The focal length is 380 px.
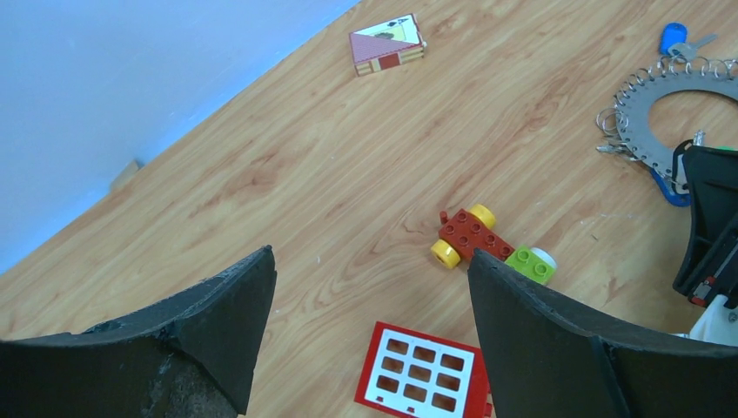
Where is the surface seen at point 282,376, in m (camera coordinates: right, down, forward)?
(-0.086, 0.150, 0.343)

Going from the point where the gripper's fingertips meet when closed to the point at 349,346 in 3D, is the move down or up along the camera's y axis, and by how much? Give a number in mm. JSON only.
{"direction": "down", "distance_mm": 104}

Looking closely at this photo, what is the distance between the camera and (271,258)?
0.138 m

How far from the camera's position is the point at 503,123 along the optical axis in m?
0.408

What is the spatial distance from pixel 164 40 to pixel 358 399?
45.7cm

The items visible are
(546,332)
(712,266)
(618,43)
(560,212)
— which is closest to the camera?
(546,332)

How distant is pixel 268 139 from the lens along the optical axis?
48.3 centimetres

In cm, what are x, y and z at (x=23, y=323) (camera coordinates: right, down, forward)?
(-42.1, 13.2, 44.5)

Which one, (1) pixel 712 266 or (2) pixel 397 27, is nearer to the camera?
(1) pixel 712 266

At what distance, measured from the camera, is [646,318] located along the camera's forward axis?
11.57 inches

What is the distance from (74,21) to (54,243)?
28.6 centimetres

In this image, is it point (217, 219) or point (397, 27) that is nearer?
point (217, 219)

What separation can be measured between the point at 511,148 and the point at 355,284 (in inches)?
8.37

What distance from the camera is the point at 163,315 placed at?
0.080 metres

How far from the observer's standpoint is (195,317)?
3.18 inches

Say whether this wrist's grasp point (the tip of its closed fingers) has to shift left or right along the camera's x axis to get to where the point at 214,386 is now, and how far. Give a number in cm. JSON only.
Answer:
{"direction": "left", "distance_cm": 3.8}

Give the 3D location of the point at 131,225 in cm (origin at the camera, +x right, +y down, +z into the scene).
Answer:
(-31.0, 1.6, 47.4)

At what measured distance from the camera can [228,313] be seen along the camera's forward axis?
0.098 meters

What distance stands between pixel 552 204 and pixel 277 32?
0.431 meters

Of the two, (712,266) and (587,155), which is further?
(587,155)

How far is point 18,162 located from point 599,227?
2.073ft

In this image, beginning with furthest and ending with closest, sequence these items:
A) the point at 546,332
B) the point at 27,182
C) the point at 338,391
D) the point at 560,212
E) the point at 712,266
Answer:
the point at 27,182 → the point at 560,212 → the point at 338,391 → the point at 712,266 → the point at 546,332

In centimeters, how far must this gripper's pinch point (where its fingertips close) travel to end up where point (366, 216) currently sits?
24.9

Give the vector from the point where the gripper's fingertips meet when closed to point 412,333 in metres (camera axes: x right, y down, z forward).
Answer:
(0.031, 0.080, 0.154)

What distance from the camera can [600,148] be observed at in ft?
1.200

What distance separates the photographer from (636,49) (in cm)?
40.9

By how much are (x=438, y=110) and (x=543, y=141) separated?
0.122 meters
